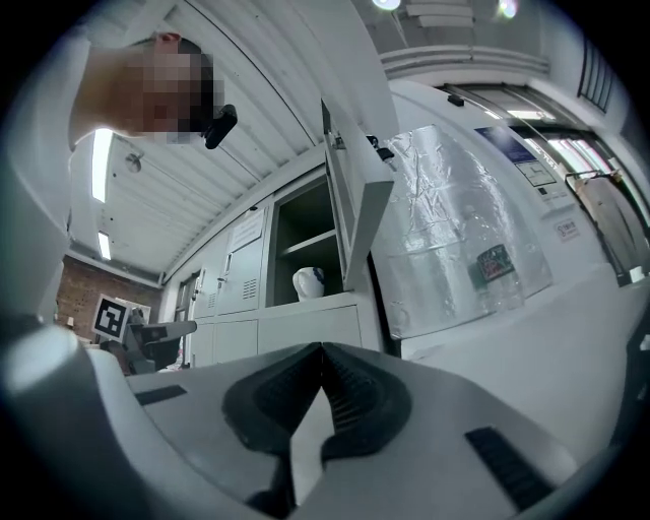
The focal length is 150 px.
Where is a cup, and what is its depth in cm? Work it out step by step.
Location: (308, 283)
Endpoints: (294, 285), (323, 282)
Apparent span = √((323 − 294)² + (285 − 282)²) = 29 px
Real span ≈ 7.6 cm
Distance from the camera = focal length × real span / apparent span = 150 × 7.6 / 29 = 39.3 cm
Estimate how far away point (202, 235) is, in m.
1.953
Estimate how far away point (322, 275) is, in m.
0.409
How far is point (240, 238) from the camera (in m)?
0.613
